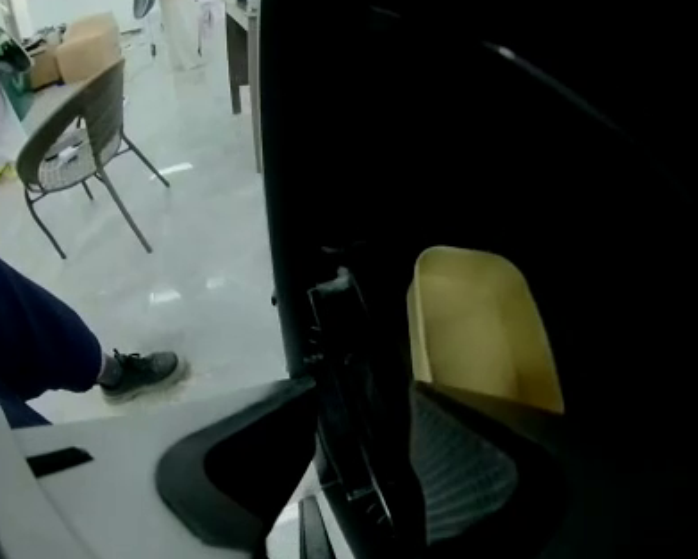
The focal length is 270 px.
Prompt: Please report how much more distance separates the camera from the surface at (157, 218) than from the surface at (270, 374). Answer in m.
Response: 0.234 m

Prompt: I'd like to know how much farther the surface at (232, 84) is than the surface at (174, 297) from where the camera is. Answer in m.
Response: 0.499 m

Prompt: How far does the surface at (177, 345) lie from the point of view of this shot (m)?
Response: 0.806 m

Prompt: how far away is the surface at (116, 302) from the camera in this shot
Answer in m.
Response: 0.830 m

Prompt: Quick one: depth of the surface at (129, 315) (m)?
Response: 0.820 m

